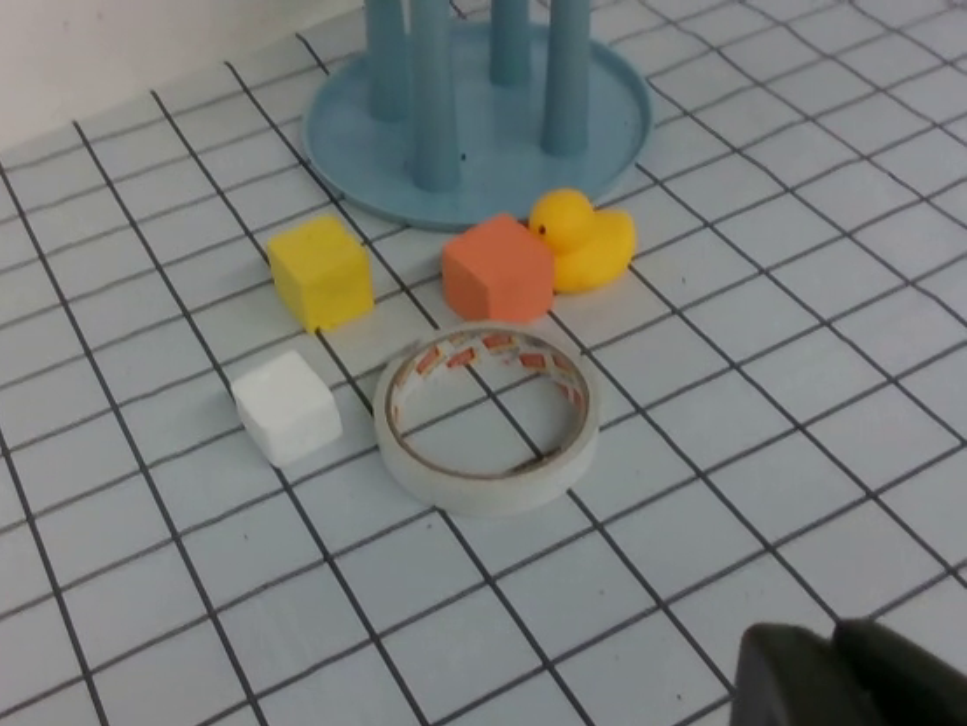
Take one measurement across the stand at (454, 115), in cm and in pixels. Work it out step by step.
Real span ≈ 18.9 cm
Edges: (306, 115), (649, 115)
Span in pixels = 649 − 306 = 343 px
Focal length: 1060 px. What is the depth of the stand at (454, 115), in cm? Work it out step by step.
Depth = focal length × real span / span in pixels = 1060 × 18.9 / 343 = 58.4 cm
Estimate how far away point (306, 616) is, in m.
0.39
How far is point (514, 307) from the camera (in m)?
0.47
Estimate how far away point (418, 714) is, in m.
0.36
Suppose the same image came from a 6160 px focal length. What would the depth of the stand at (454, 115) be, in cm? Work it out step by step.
Depth = focal length × real span / span in pixels = 6160 × 18.9 / 343 = 339.4 cm
